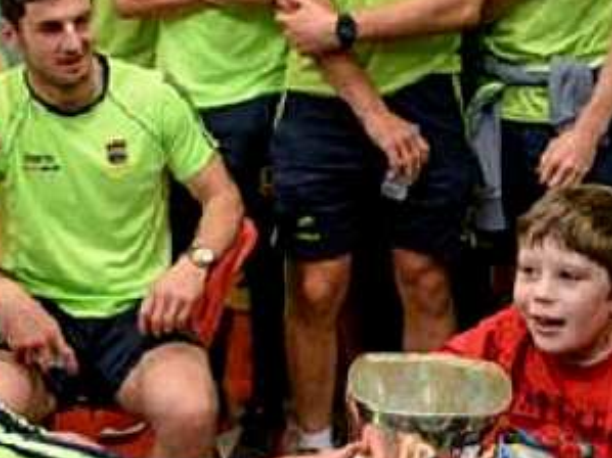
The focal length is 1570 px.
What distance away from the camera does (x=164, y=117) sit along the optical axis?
313 centimetres

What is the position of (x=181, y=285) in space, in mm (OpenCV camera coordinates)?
(-231, 104, 2968)

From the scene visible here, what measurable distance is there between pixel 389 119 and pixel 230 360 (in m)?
1.05

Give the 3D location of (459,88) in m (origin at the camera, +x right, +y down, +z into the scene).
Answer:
(0.33, -0.30, 3.37)

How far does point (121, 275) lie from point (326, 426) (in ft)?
2.40

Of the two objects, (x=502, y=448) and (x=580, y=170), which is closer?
(x=502, y=448)

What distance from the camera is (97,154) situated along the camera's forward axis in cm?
311

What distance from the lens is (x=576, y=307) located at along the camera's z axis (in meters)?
2.33

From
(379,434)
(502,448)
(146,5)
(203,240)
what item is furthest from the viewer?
(146,5)

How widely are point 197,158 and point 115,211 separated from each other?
19 centimetres

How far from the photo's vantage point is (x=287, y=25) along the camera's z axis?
3317 mm

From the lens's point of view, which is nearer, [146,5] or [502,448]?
[502,448]

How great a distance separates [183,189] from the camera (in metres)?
3.52

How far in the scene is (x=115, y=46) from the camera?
3903mm

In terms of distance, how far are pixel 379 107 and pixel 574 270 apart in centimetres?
103

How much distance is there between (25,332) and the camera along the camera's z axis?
2.90 metres

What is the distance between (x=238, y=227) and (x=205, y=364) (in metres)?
0.28

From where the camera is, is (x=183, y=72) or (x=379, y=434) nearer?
(x=379, y=434)

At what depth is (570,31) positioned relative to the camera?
3206 mm

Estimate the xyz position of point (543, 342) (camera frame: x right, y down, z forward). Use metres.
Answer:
(0.36, 0.17, 2.36)

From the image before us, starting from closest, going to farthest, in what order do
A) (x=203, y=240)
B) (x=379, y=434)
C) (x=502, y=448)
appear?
(x=379, y=434) → (x=502, y=448) → (x=203, y=240)

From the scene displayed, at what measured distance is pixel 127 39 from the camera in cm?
388

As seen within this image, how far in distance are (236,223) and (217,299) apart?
6.0 inches
